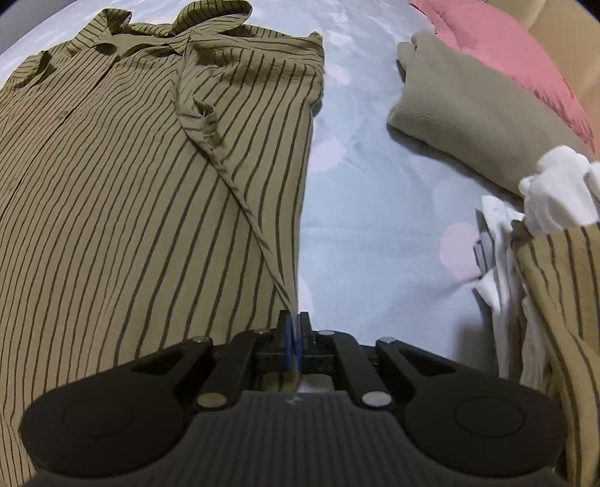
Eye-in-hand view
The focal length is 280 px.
the point at 445,40 distance from lens (cm) = 44.6
the point at 300,11/the point at 439,151 farther from lens = point at 300,11
spatial distance the point at 384,253 to the point at 193,371 (cm) = 15.9
nearer the camera, the point at 384,253 or the point at 193,371 = point at 193,371
camera range to the point at 316,180 (cm) = 21.0
range to the point at 264,285 (cm) = 17.1
